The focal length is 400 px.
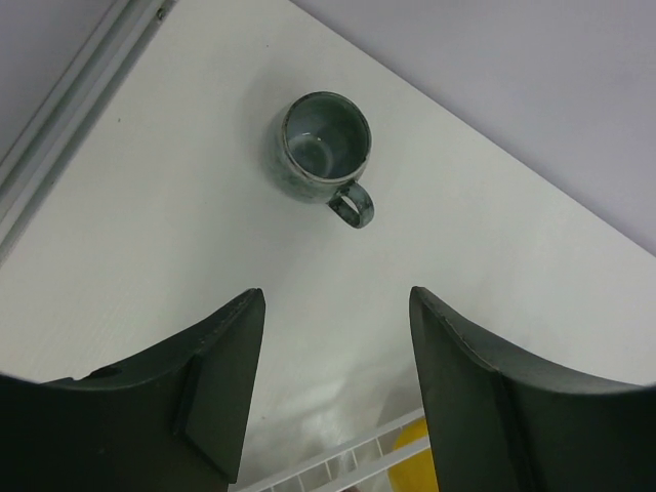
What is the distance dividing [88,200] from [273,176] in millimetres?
170

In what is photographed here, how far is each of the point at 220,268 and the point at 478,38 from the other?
324mm

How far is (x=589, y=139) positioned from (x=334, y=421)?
0.399m

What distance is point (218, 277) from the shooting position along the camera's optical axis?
1.270ft

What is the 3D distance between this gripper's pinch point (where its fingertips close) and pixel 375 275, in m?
0.288

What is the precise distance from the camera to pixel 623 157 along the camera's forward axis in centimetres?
41.9

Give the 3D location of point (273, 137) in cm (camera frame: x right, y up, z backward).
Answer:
(-6.2, 11.1, -41.0)

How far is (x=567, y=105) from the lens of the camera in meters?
0.391

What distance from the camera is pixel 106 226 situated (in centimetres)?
36.2

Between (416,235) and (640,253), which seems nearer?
(416,235)

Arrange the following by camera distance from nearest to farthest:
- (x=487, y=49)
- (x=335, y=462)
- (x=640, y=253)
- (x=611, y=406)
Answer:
(x=611, y=406) → (x=487, y=49) → (x=335, y=462) → (x=640, y=253)

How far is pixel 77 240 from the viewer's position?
35.5 centimetres

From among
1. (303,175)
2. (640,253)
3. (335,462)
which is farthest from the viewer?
(640,253)

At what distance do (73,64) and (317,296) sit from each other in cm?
32.7

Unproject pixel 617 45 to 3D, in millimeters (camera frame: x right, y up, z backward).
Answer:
(225, 159, -313)

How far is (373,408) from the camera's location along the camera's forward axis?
424mm

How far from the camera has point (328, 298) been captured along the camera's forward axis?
41.6 centimetres

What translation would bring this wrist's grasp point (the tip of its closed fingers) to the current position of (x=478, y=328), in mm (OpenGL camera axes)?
(36, -2, 47)

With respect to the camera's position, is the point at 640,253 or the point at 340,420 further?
the point at 640,253

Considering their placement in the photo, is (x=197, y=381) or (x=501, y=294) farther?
(x=501, y=294)

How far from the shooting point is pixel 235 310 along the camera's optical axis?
0.119 metres

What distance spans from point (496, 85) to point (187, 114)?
31.4cm

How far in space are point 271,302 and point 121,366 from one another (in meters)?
0.323

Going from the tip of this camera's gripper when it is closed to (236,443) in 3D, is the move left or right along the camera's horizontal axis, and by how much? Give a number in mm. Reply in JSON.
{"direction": "left", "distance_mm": 28}

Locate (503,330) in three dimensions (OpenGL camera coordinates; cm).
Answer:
(20.3, -10.0, -47.5)

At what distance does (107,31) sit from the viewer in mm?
395

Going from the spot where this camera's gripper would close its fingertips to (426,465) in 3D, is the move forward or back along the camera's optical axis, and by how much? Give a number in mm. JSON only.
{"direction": "forward", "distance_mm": 183}
